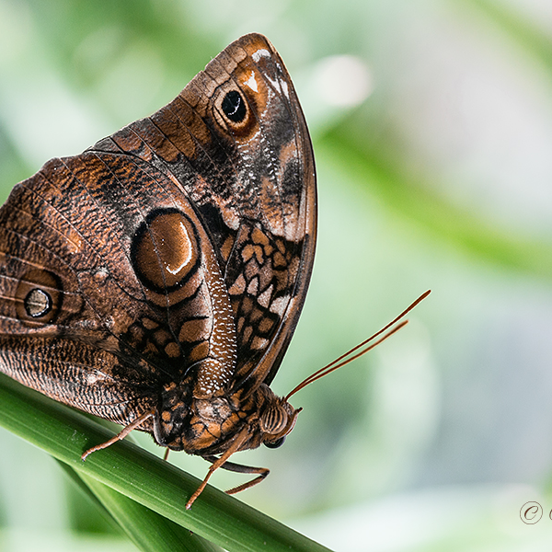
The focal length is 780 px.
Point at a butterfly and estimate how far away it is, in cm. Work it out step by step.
Position in the image: (162, 270)
Edges: (66, 402), (291, 82)
Apparent span = sqrt((291 - 66)^2 + (402 - 82)^2) = 391 px
Real span ≈ 6.3 cm
Depth = focal length * real span / apparent span = 780 * 6.3 / 391 = 12.6 cm
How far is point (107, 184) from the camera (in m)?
0.12
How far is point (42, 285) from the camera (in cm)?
12.1
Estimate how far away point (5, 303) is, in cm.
11.6
